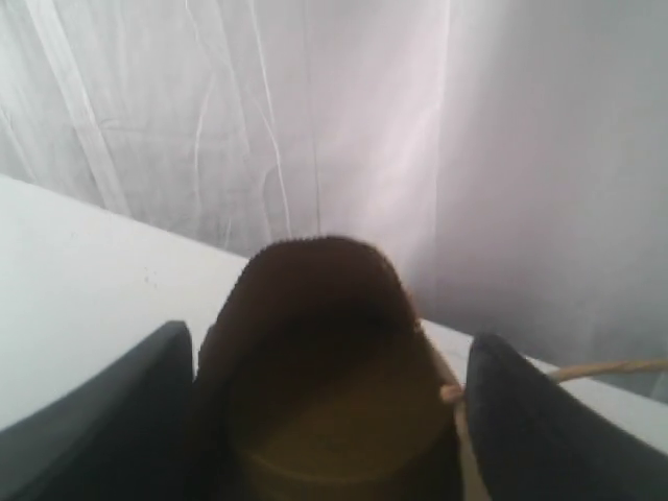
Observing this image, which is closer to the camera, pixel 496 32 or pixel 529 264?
pixel 496 32

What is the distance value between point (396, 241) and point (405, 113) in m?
0.149

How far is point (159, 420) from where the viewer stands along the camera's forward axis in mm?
97

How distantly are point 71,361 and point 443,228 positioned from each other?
0.378m

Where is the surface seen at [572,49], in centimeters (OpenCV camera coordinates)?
(16.5, -12.2, 35.7)

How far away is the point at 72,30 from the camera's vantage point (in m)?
0.592

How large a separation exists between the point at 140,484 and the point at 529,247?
43.8cm

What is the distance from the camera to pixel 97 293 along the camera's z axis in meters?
0.565

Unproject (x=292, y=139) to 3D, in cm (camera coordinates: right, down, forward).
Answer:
(-4.1, -9.1, 53.2)

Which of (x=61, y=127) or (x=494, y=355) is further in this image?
(x=61, y=127)

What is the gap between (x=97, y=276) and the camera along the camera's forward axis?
0.588m

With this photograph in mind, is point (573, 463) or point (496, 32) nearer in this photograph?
point (573, 463)

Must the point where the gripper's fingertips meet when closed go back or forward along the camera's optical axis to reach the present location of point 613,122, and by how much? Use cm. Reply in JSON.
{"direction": "forward", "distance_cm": 25.4}

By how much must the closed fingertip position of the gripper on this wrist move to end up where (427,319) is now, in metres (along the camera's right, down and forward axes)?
(0.109, 0.074, 0.470)

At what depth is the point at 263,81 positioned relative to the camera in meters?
0.507

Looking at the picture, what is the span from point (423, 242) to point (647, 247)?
0.194 metres

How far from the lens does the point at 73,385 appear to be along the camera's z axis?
472 millimetres

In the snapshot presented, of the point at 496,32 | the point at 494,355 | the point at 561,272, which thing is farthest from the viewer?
the point at 561,272

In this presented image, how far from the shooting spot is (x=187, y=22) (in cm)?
50.6

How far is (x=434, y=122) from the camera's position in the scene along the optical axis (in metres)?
0.441

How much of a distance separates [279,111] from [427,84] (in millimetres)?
162

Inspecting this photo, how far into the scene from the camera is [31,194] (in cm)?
74.2

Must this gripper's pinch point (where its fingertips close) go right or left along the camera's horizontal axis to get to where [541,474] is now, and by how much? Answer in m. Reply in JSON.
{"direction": "right", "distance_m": 0.033}

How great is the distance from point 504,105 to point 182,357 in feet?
1.182

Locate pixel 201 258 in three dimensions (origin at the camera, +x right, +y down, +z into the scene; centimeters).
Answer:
(-15.2, 3.6, 59.9)

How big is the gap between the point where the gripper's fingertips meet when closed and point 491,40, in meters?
0.330

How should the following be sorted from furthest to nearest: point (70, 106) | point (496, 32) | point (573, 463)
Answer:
point (70, 106) → point (496, 32) → point (573, 463)
